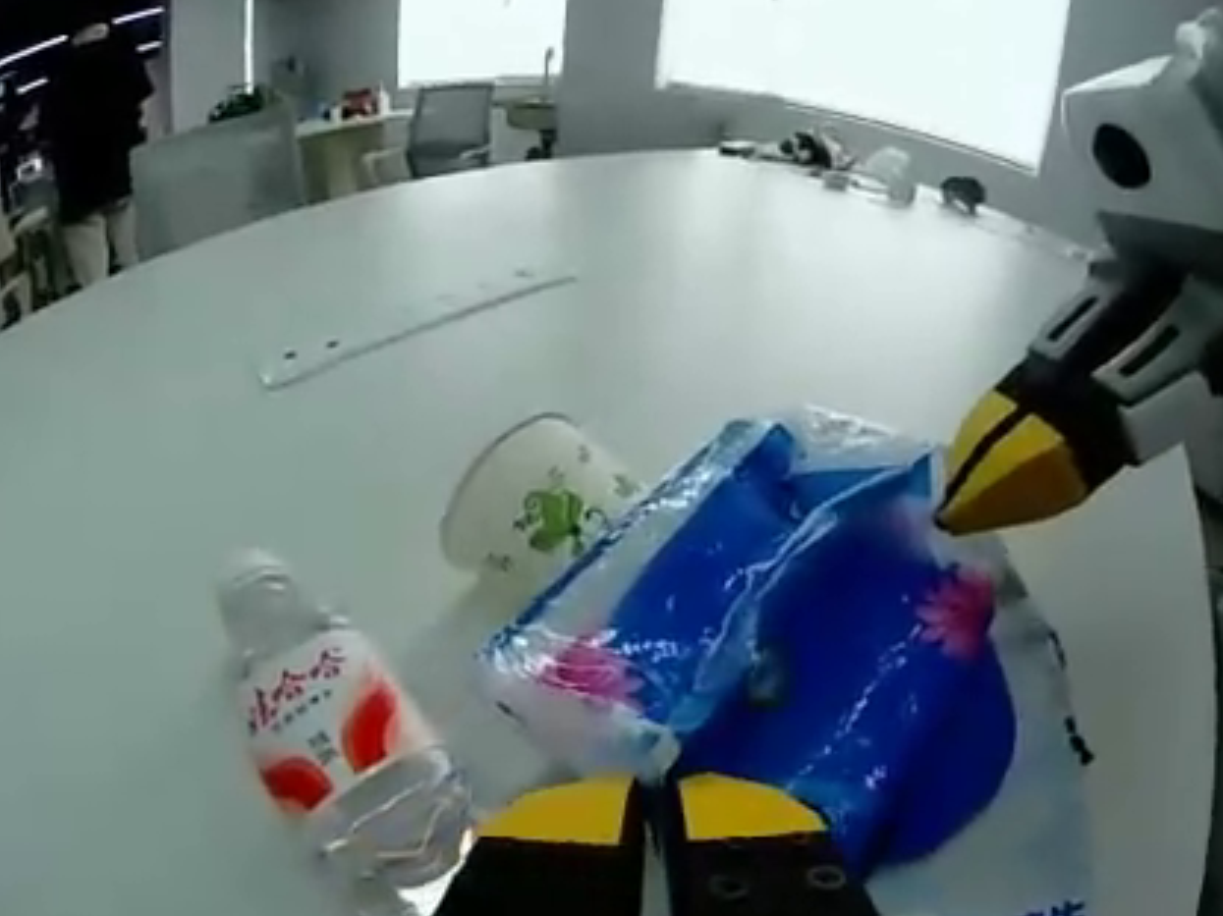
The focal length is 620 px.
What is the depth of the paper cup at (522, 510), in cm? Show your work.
True span ≈ 6.5 cm
Edge pixels: (463, 570), (590, 443)
Apparent span = √((590 − 463)² + (570 − 443)²) = 180 px
Depth = focal length × true span / apparent span = 620 × 6.5 / 180 = 22.4 cm
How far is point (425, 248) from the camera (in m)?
0.597
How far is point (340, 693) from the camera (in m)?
0.140
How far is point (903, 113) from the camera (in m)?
1.935
